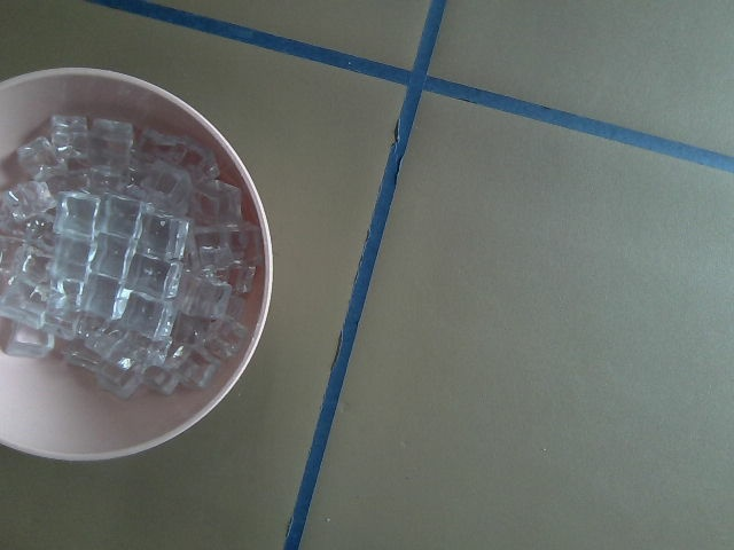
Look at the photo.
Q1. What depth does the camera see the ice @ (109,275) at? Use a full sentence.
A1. In this image, the depth of the ice @ (109,275) is roughly 31.2 cm.

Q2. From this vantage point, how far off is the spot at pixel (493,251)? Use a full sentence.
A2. In camera coordinates, the spot at pixel (493,251) has a depth of 36.4 cm.

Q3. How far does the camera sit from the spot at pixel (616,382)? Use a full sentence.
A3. The spot at pixel (616,382) lies at roughly 36.7 cm from the camera.

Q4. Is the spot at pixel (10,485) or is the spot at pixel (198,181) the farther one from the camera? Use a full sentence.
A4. Comparing the spot at pixel (10,485) with the spot at pixel (198,181), the object at greater depth is the spot at pixel (10,485).

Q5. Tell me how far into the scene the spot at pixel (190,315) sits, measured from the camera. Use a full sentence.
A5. Looking through the camera, the spot at pixel (190,315) is about 31.6 cm away.

